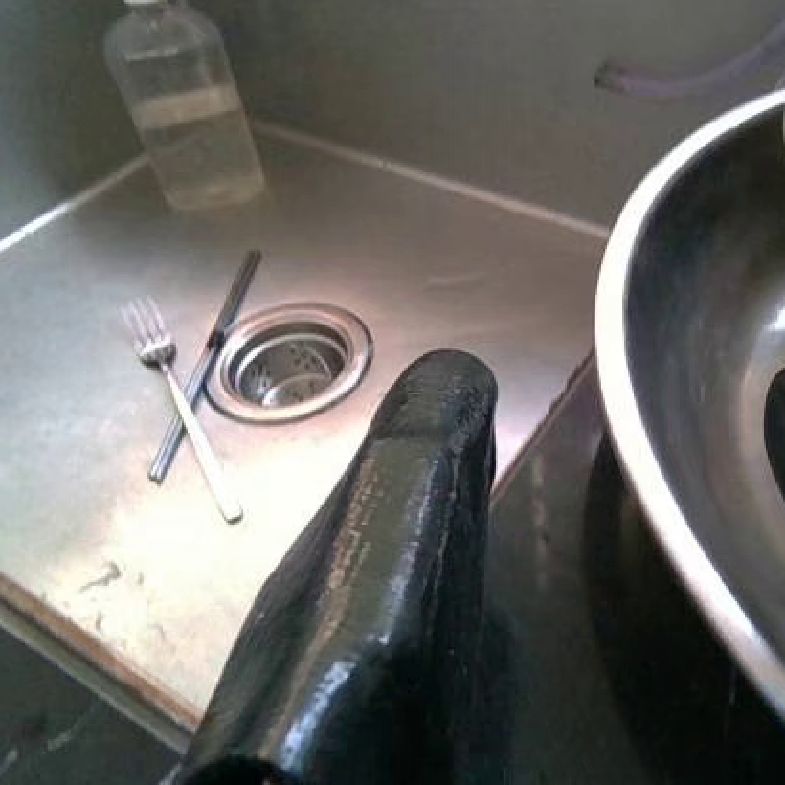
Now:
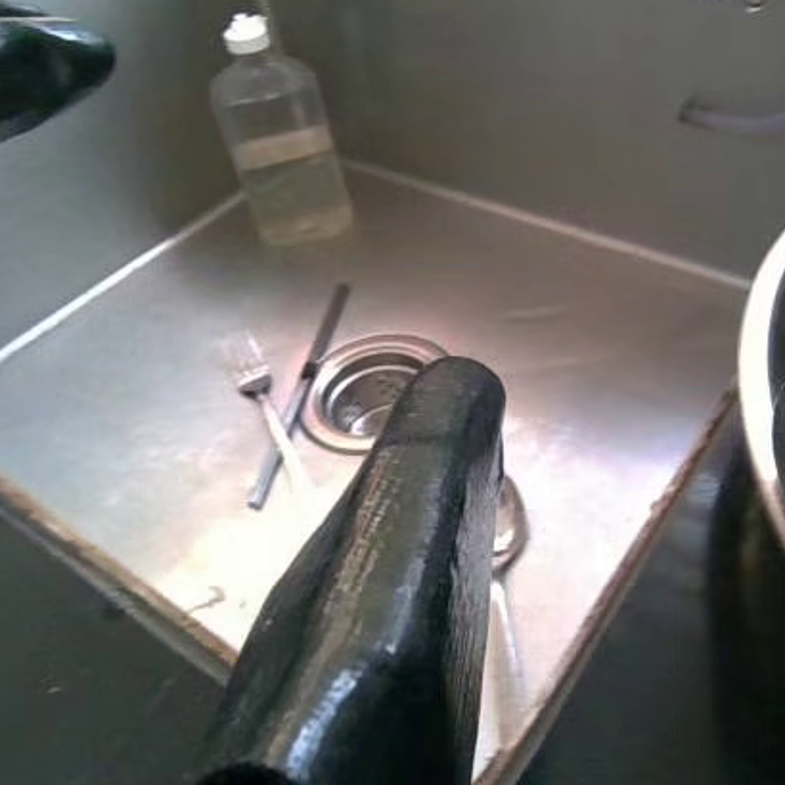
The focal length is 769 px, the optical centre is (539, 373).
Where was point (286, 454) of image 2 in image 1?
[190, 425]
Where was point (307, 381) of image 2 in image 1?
[214, 351]
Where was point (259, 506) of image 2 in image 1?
[160, 478]
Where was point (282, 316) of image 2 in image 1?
[189, 283]
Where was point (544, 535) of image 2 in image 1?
hidden
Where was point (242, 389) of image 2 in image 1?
[144, 359]
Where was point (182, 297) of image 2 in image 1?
[80, 264]
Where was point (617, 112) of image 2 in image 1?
[533, 74]
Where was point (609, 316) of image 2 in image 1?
[527, 284]
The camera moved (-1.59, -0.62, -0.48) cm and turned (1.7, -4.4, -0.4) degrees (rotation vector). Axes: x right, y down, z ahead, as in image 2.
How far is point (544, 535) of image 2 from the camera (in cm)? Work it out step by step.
Match in image 1: hidden, so can't triangulate
Depth by eye ~ 40.6 cm
